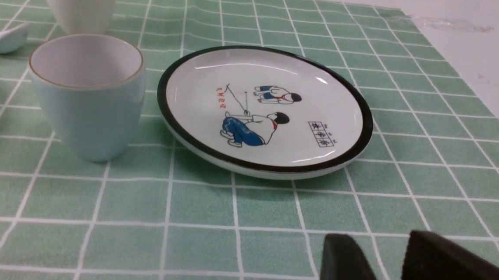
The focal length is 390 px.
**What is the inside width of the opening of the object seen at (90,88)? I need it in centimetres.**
Around 7 cm

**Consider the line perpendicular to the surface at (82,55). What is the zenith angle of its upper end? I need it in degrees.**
Around 80 deg

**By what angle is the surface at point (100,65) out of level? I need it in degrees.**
Around 81 deg

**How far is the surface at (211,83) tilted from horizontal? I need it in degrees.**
Around 11 deg

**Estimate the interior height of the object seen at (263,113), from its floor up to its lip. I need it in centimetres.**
Around 2 cm

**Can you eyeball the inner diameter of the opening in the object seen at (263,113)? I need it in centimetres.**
Around 18 cm

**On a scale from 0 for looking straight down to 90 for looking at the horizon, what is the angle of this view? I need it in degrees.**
Around 51 deg

